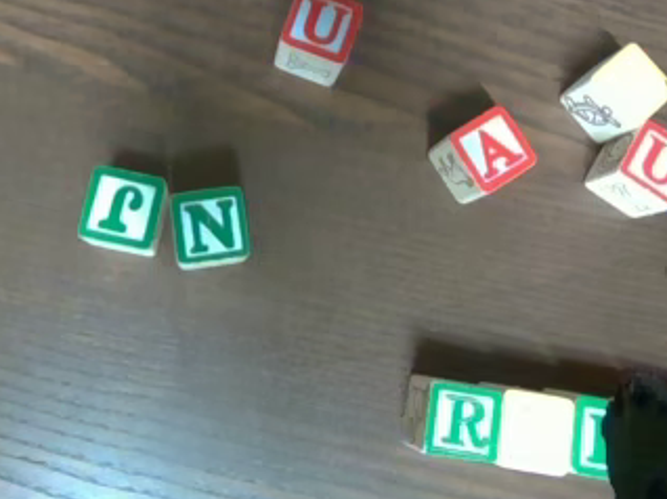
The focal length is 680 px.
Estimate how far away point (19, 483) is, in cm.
27.7
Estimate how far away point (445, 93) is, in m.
0.327
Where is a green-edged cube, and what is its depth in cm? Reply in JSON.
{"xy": [586, 460], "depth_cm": 26.8}
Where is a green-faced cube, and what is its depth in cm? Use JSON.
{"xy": [124, 198], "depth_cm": 27.3}
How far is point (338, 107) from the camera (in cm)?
32.0
